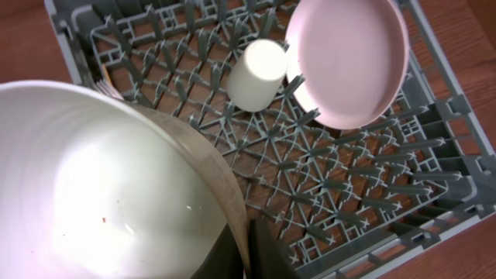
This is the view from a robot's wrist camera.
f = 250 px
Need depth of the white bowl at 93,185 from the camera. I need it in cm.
About 13 centimeters.
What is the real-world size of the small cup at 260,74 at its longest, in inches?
About 4 inches.
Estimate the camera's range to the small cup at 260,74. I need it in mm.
About 305 millimeters.
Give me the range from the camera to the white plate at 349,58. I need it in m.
About 0.33 meters.
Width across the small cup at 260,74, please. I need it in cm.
About 6 centimeters.
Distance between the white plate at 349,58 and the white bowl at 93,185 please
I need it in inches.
About 13 inches.
